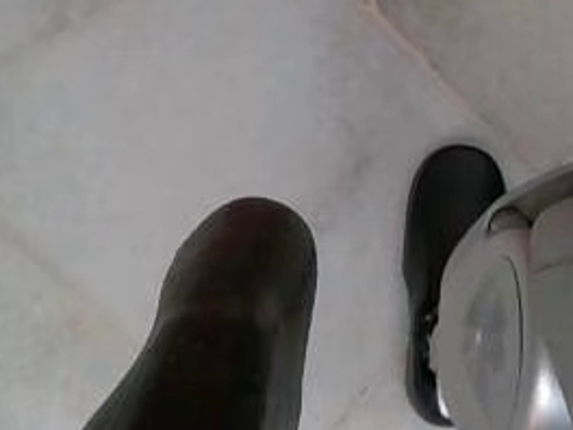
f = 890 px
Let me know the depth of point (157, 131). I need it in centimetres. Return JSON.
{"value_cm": 63.3}

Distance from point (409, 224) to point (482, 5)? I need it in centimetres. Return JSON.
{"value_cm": 16.2}

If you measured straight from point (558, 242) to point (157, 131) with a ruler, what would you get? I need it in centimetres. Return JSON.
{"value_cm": 42.7}

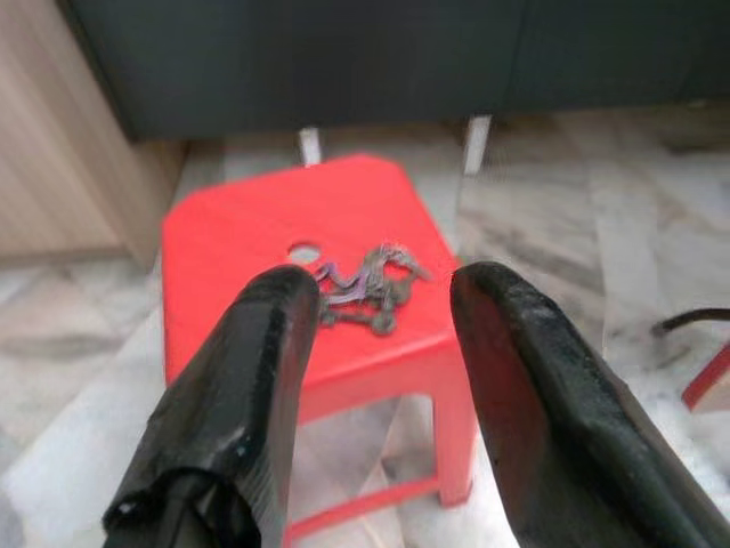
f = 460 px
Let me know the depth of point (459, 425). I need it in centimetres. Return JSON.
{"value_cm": 47.9}

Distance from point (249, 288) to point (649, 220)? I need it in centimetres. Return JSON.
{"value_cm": 117.8}

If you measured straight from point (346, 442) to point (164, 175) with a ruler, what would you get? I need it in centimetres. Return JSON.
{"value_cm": 76.2}

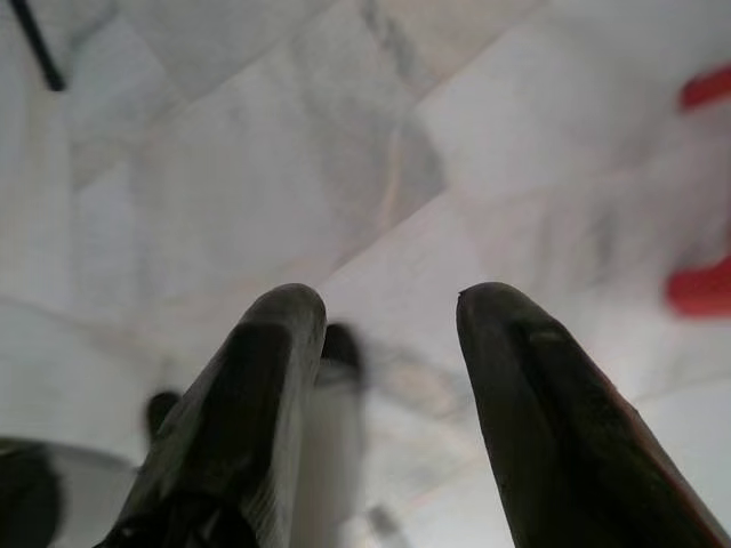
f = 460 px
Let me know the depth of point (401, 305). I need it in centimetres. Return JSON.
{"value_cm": 64.0}

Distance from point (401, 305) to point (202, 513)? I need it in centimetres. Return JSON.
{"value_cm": 58.2}

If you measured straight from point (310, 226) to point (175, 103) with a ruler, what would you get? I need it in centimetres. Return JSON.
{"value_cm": 27.9}

